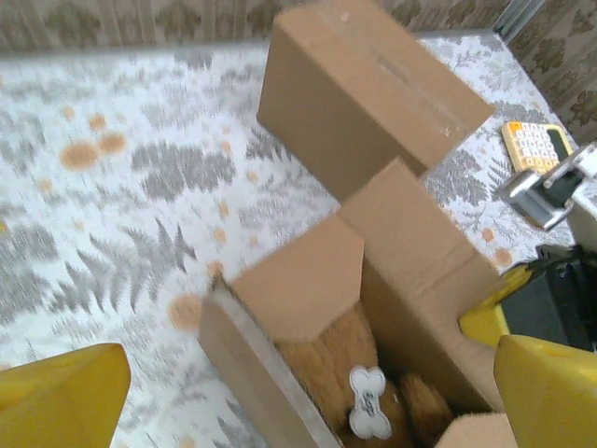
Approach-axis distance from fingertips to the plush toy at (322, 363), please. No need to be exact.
About 6 in
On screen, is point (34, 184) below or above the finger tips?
Above
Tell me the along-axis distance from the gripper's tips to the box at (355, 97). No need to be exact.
About 13 in
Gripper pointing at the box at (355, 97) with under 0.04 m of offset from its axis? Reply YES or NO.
NO
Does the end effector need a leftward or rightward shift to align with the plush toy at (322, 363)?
Right
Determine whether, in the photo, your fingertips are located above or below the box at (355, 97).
Below
